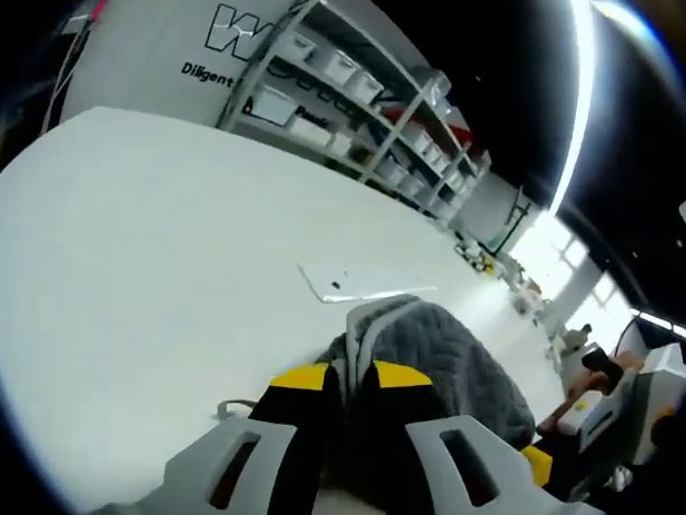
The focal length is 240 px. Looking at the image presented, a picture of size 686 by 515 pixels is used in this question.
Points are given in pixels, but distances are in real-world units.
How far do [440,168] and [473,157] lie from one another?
6.140ft

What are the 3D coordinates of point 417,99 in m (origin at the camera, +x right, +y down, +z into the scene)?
(0.779, -1.667, 1.994)

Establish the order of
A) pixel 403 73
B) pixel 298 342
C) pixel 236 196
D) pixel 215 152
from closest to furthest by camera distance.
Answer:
pixel 298 342 < pixel 236 196 < pixel 215 152 < pixel 403 73

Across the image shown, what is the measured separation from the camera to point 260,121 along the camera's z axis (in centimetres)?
152.5

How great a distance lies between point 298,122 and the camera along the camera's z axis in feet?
6.264

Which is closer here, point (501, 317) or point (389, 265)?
point (389, 265)

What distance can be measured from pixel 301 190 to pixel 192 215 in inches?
10.96

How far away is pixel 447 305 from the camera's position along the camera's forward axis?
1.334 ft

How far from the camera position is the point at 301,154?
248.1 cm

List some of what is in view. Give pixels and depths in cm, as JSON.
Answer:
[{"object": "white table", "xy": [153, 249], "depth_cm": 14.6}]

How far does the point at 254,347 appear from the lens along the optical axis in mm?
143

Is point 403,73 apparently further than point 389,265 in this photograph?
Yes

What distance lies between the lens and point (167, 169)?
24.3cm

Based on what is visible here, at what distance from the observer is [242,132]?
1940mm

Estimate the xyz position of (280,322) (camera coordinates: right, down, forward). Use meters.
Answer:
(-0.049, 0.050, 0.175)

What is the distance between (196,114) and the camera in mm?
1556

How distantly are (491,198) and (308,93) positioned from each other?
5.110 meters

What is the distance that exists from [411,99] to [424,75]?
0.377 m
